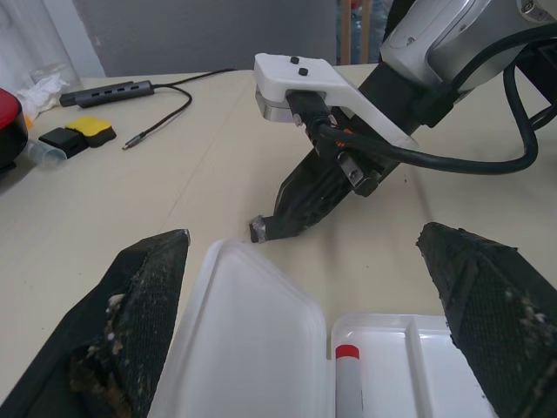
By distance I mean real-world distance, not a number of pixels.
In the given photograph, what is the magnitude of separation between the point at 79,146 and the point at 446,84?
1.375 feet

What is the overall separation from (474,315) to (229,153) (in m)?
0.34

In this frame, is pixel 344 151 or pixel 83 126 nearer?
pixel 344 151

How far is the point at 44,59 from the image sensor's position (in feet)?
1.85

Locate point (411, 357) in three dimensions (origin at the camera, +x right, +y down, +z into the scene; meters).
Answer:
(0.075, 0.083, 0.192)

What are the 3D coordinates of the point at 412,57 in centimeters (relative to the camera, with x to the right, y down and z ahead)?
(7.5, -8.6, 19.1)

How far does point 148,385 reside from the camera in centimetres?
6.9

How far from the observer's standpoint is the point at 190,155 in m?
0.39

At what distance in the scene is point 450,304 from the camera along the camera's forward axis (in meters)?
0.09

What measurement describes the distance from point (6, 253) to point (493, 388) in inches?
14.64

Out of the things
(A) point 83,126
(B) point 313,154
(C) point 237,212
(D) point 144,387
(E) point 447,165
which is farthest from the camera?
(A) point 83,126

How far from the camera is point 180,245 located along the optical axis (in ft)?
0.32

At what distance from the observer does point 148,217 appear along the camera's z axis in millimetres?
318

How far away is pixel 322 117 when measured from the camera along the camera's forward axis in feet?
0.53

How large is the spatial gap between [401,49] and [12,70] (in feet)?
2.12

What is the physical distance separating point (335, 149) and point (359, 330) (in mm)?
109

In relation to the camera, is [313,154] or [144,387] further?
[313,154]

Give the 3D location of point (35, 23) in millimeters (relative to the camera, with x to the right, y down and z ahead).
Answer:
(-383, -294, 533)

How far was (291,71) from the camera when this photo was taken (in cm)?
18.3

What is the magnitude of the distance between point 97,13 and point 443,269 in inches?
33.94

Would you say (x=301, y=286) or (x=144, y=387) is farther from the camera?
(x=301, y=286)

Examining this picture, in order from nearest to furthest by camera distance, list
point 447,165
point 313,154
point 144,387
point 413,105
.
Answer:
point 144,387 < point 447,165 < point 413,105 < point 313,154

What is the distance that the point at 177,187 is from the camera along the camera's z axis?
348 mm
